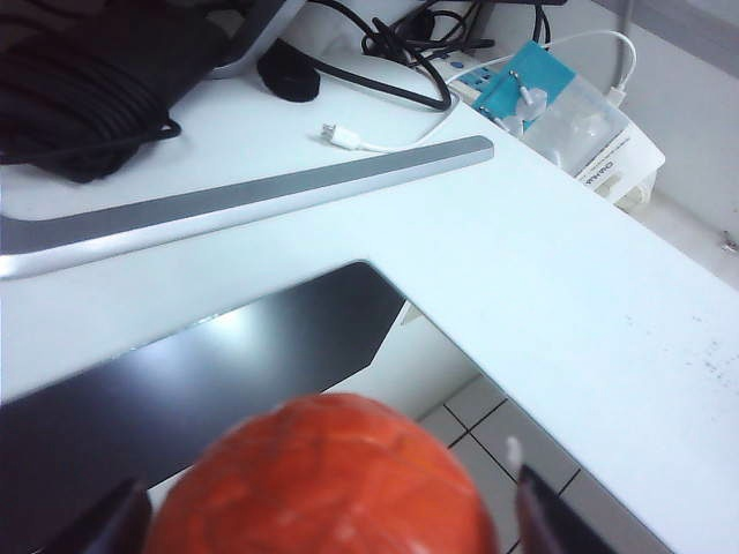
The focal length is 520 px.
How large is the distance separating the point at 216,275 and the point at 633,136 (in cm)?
35.4

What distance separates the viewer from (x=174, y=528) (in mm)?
84

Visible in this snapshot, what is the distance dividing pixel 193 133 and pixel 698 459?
0.934 ft

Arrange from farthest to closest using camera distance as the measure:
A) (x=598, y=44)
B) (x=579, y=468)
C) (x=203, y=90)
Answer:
(x=598, y=44) > (x=203, y=90) > (x=579, y=468)

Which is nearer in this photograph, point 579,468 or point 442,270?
point 579,468

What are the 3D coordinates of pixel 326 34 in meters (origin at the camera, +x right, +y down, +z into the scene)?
(-0.046, -0.210, 0.452)

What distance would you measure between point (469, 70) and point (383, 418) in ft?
1.635

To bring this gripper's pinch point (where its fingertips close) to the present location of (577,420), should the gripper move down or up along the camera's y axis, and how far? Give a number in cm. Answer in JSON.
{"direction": "down", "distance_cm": 2.1}

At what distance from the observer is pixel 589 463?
8.01 inches

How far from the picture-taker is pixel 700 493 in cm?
21.0

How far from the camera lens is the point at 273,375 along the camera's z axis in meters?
0.184

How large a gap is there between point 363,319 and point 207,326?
0.201ft

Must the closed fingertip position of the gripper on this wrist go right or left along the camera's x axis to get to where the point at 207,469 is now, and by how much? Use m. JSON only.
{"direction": "left", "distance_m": 0.021}

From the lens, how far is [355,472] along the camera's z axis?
8.5cm

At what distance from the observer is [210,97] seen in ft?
1.016

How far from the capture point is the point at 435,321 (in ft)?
0.769

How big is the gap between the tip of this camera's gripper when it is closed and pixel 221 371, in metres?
0.095

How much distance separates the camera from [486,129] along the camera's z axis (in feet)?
1.329

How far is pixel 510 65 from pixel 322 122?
0.243 metres

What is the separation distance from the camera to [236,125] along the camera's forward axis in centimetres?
29.7

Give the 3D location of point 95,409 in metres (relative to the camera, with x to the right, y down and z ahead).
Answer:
(-0.084, 0.039, 0.156)

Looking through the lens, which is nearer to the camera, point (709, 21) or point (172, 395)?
point (172, 395)

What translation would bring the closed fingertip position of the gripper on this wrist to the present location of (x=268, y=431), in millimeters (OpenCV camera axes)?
(-11, -10, 0)

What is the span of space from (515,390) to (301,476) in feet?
0.499

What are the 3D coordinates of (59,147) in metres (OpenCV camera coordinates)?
(-0.129, -0.053, 0.212)

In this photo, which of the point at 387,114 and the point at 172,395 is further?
the point at 387,114

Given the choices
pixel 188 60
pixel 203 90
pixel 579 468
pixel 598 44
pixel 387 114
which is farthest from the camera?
pixel 598 44
